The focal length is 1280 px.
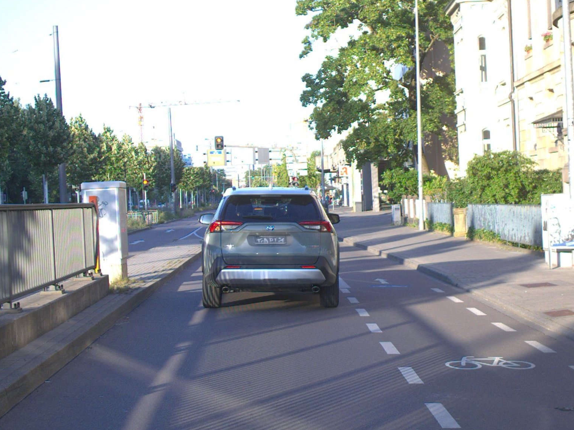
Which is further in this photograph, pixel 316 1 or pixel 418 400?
pixel 316 1

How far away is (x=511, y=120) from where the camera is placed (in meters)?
53.8

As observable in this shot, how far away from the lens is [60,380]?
1080cm

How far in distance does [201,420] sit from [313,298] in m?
7.76

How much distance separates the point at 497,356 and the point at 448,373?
1345mm

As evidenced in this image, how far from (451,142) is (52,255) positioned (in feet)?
188

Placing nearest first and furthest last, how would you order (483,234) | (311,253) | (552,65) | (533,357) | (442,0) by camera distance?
(533,357) → (311,253) → (483,234) → (552,65) → (442,0)

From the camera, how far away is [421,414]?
9211 millimetres

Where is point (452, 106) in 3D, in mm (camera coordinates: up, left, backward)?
(5534, -8458, -65346)

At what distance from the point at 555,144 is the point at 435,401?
119 ft

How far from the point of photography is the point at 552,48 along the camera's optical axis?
44789mm

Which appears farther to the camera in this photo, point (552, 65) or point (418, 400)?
point (552, 65)

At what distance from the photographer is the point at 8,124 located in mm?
45375

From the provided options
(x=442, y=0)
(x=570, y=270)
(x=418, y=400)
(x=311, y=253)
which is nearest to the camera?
(x=418, y=400)

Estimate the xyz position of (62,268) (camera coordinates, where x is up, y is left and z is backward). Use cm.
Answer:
(-60, 253, -1433)

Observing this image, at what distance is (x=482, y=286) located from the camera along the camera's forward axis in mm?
21945

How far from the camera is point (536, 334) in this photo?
1466 centimetres

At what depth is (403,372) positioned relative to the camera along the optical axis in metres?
11.5

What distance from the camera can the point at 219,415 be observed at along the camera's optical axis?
917cm

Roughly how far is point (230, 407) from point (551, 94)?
37199mm

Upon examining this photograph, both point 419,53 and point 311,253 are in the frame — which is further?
point 419,53

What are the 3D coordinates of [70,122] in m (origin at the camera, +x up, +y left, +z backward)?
(3.99, 9.41, -55.40)

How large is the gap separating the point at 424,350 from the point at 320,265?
3351 millimetres
